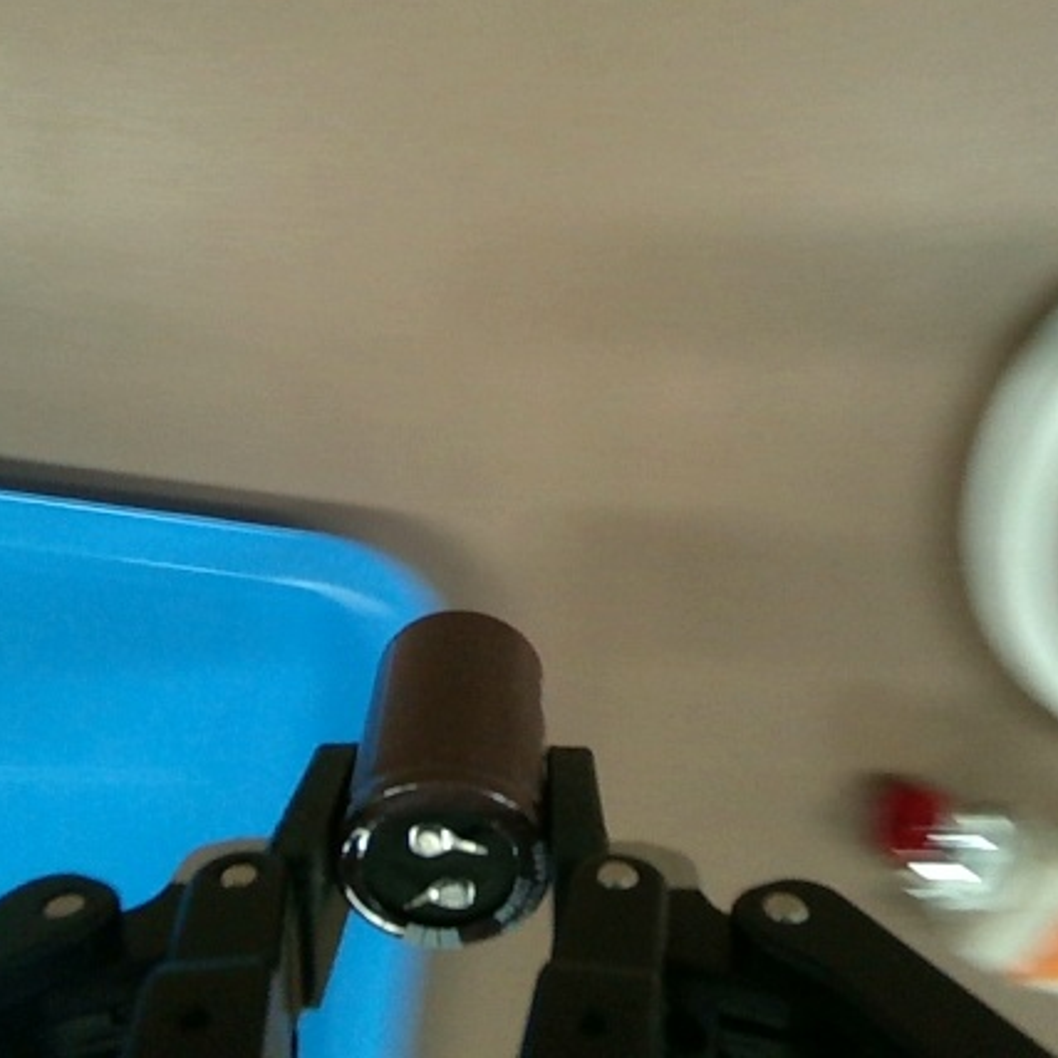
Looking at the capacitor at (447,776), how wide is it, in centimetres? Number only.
2.6
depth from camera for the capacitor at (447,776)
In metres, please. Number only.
0.124
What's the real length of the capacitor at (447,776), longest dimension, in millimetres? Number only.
51
